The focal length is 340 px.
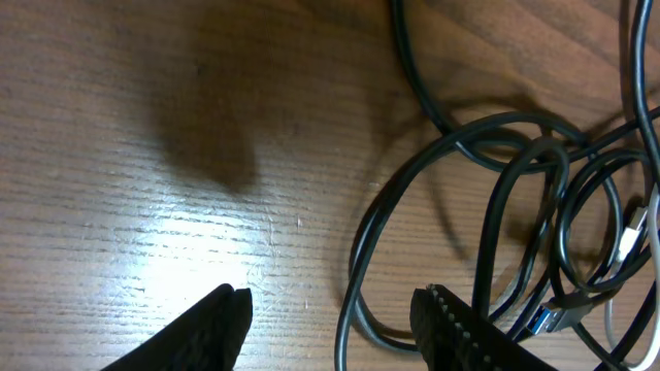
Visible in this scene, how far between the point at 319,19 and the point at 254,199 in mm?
65

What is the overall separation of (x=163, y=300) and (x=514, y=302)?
0.562ft

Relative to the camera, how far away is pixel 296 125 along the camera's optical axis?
117mm

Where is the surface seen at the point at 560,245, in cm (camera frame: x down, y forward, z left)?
(3.0, 16.4, -11.3)

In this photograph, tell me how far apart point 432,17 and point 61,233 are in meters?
0.14

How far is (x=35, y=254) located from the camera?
10.9 cm

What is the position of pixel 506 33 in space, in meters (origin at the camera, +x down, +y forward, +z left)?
(-0.058, 0.126, -0.066)

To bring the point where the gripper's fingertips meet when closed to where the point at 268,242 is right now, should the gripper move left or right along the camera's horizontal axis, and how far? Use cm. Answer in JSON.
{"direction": "left", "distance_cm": 2.4}

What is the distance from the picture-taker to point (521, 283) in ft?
0.57

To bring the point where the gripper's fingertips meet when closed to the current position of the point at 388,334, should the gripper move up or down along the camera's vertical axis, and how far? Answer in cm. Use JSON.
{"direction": "down", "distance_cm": 4.0}

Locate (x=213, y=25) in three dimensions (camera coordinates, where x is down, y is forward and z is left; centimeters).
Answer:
(-4.8, 10.0, 3.6)

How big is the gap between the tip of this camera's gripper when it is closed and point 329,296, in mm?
55

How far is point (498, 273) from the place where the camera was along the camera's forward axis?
0.17m

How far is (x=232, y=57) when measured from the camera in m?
0.10

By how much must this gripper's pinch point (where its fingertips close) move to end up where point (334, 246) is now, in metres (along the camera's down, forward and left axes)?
(-0.009, 0.044, -0.002)

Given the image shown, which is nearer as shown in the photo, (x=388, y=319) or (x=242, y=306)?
(x=242, y=306)

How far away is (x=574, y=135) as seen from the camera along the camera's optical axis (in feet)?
0.49

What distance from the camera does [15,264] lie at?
10.9cm

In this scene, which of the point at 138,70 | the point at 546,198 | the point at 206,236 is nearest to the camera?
the point at 138,70

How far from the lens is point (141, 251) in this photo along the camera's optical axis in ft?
0.39

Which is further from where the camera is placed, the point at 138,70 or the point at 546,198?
the point at 546,198

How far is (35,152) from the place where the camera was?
0.10 m

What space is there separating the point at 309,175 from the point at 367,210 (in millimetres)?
29

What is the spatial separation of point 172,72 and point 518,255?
17.4cm

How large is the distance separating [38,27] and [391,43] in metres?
0.10

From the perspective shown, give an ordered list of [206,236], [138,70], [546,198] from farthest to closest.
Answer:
[546,198], [206,236], [138,70]

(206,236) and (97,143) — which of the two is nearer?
(97,143)
